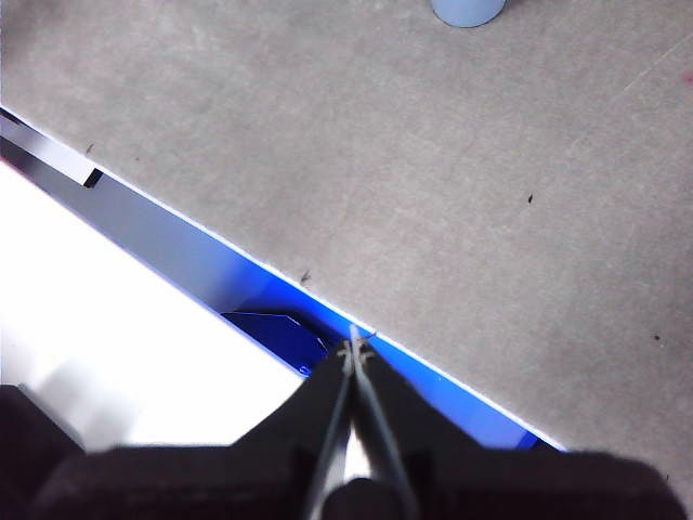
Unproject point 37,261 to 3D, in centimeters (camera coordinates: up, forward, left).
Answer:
(-0.3, 40.3, 26.1)

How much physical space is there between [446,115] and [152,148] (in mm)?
236

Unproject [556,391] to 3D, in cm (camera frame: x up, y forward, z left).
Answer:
(-8.1, 29.8, -12.2)

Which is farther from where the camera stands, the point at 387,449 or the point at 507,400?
the point at 507,400

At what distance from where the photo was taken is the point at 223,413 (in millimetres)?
347

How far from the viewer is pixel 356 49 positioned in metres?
0.39

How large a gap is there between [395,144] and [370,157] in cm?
2.1

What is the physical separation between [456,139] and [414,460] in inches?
12.49

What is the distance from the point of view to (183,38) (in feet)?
1.38

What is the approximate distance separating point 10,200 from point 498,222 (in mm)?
408

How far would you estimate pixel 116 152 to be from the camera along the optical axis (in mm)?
405

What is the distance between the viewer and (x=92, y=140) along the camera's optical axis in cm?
41.3

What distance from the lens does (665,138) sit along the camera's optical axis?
0.32 m

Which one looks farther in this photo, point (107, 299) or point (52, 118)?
point (52, 118)

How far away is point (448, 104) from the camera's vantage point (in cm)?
35.9

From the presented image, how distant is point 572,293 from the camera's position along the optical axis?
1.020 feet

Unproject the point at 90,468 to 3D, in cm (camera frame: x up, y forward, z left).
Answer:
(-1.9, 4.4, 2.4)

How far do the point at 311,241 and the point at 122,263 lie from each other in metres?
0.16

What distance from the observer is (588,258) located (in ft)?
1.03

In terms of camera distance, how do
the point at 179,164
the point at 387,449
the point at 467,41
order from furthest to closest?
the point at 179,164, the point at 467,41, the point at 387,449

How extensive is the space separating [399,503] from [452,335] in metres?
0.26

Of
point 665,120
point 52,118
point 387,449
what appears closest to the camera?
point 387,449

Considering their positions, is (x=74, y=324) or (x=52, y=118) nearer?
(x=74, y=324)
